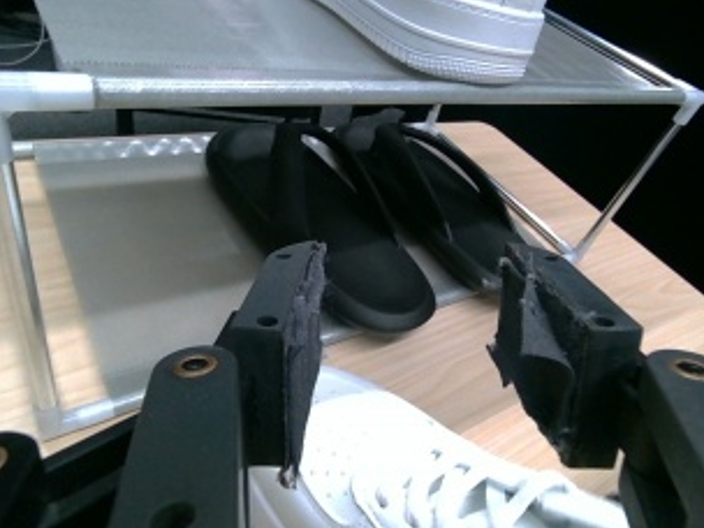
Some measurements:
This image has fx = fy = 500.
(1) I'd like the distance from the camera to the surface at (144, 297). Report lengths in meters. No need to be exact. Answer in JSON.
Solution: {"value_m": 0.34}
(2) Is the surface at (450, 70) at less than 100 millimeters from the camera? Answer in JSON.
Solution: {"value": false}
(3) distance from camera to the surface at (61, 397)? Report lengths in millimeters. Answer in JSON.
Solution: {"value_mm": 281}
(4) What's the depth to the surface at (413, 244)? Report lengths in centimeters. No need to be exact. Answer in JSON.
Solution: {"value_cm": 46}
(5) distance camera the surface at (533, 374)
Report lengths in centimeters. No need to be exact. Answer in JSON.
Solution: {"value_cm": 9}
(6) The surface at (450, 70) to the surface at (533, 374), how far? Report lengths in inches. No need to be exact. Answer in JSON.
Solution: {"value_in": 8}
